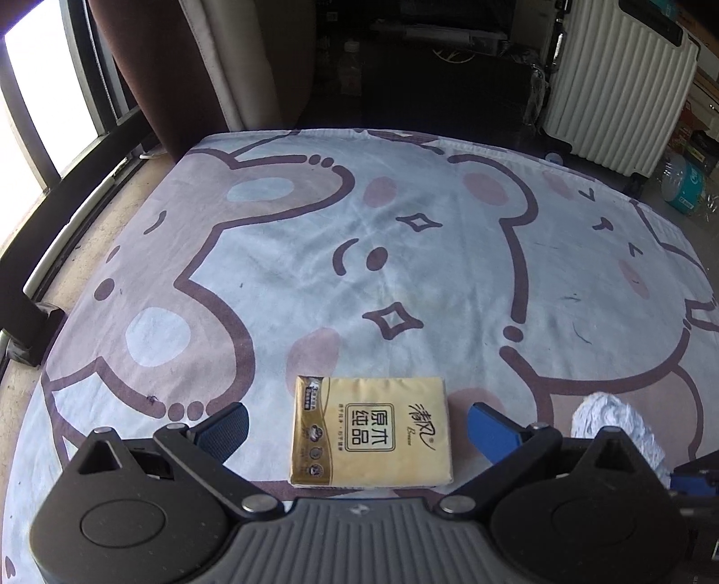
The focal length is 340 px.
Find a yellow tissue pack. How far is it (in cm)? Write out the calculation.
Pixel: (360, 432)
Edges: (293, 431), (449, 433)
Size in the image = √((449 - 293)² + (433 - 431)²) = 156 px
Actual size ≈ 7.3 cm
Distance = focal length · actual size / size in the image = 340 · 7.3 / 156 = 15.9 cm
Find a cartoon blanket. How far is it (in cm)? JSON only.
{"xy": [503, 274], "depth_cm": 23.5}
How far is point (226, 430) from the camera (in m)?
0.115
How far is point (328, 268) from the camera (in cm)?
23.6
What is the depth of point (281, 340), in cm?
20.5
